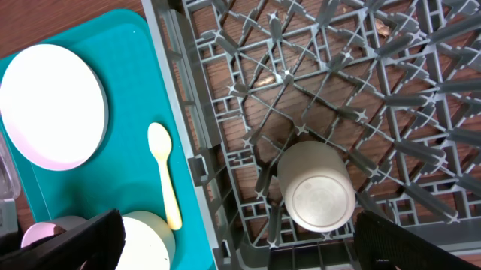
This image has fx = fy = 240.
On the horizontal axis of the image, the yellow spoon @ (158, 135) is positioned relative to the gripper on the left.
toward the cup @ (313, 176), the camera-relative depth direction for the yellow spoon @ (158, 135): closer
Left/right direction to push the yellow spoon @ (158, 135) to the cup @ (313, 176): right.
